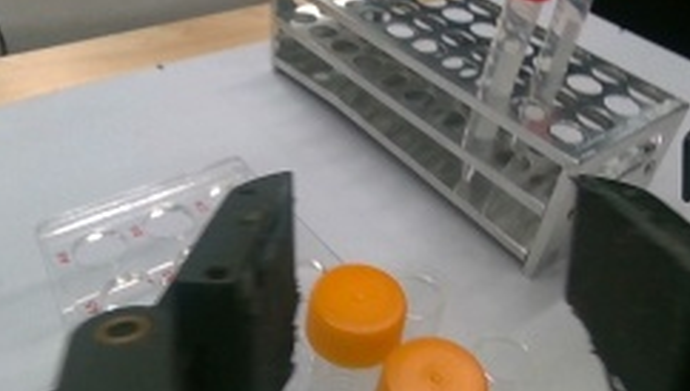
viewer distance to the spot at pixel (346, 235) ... 32 centimeters
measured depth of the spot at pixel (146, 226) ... 22 centimeters
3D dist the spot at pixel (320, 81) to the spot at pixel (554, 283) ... 20 centimeters
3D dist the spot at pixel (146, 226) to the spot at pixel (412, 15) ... 22 centimeters
